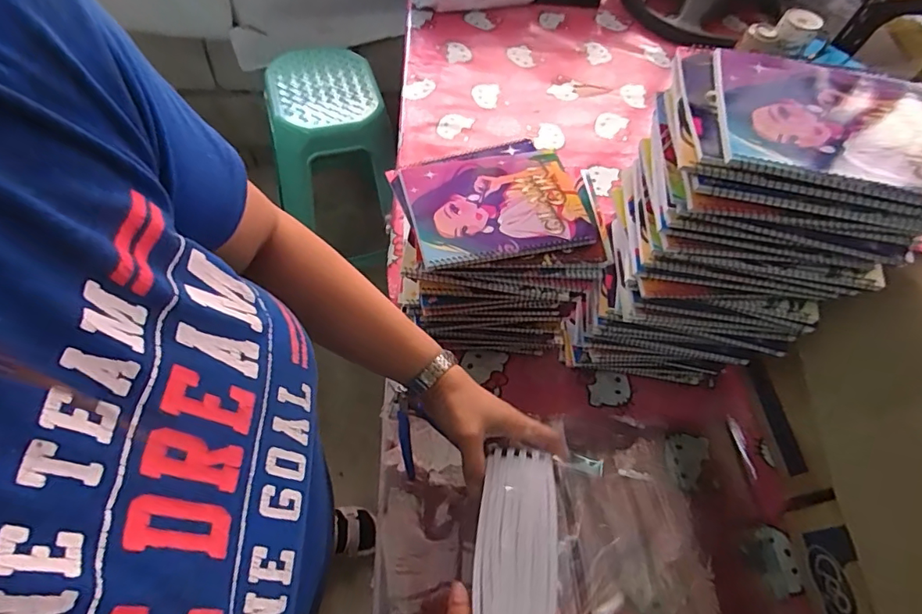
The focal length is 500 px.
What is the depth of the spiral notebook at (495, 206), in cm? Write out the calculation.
Endpoints: (409, 226), (576, 189)
Actual size ≈ 20.6 cm
Apparent size = √((576 - 409)² + (226 - 189)²) = 171 px
Distance = focal length · actual size / apparent size = 500 · 20.6 / 171 = 60.2 cm
